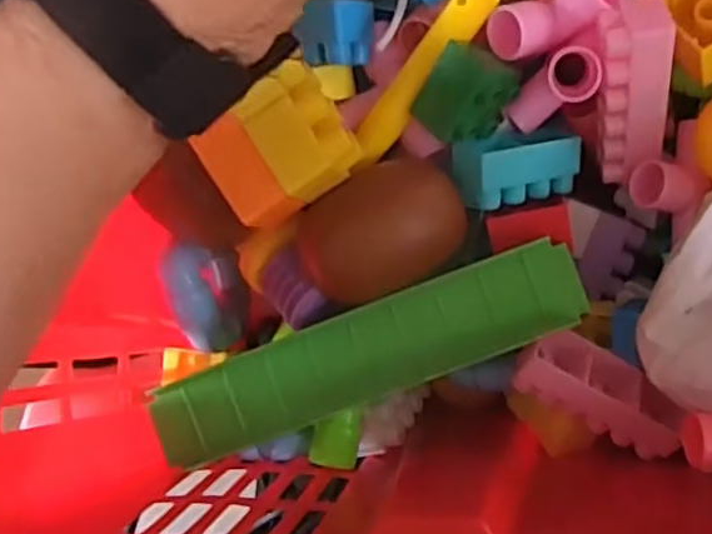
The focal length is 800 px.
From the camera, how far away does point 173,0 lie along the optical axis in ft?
0.669

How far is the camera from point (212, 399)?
326mm

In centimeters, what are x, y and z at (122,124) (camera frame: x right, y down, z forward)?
(-5.8, -3.5, 21.8)

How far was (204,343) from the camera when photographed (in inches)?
13.40

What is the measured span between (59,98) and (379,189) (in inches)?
5.14

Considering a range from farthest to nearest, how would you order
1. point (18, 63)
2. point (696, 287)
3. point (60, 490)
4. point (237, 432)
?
point (237, 432), point (60, 490), point (696, 287), point (18, 63)

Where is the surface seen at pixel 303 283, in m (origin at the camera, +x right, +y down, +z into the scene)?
(-0.019, 0.007, 0.311)

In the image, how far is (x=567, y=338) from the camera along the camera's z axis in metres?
0.316

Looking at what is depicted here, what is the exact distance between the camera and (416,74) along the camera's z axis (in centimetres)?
31.0

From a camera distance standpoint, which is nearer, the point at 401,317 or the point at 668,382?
the point at 668,382

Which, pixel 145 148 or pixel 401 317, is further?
pixel 401 317

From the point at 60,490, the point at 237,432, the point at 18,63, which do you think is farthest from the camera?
the point at 237,432

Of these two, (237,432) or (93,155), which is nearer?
(93,155)

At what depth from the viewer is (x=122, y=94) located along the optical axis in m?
0.214

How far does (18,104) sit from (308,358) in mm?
146

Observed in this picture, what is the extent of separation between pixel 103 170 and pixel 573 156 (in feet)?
0.591

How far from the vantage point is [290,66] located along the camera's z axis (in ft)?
0.940

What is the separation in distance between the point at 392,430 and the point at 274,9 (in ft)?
0.582

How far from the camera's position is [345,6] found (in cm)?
30.8

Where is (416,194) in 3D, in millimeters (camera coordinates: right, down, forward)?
(24, -27, 310)

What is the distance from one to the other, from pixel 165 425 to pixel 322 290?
3.37 inches

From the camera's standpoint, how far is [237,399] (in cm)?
32.3

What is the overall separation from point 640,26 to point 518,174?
0.068 metres
